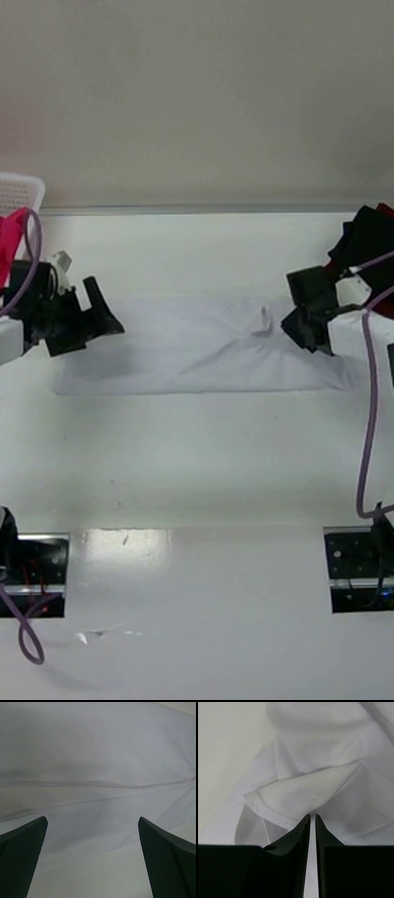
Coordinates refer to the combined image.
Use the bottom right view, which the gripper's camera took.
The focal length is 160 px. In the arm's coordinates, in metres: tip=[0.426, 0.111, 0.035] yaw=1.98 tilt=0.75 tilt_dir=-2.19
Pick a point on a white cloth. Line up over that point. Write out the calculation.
White cloth: pixel (356, 792)
Where the gripper would land: (320, 813)
Gap right in the picture ≈ 0.037 m
Gap up in the picture ≈ 0.028 m
Picture right, in the arm's axes = (cos(yaw), sin(yaw)) = (cos(1.98), sin(1.98)) = (-0.398, 0.917)
Picture up, in the arm's axes = (-sin(yaw), cos(yaw)) = (-0.917, -0.398)
Move = gap right * picture right + gap up * picture up = 0.037 * (-0.398, 0.917) + 0.028 * (-0.917, -0.398) = (-0.040, 0.023) m
New position = tip + move = (0.426, 0.111) + (-0.040, 0.023) = (0.386, 0.134) m
Distance to move = sqrt((-0.040)^2 + 0.023^2) = 0.046 m
Lined up before moving (within 0.02 m)? 0.046 >= 0.02, so no
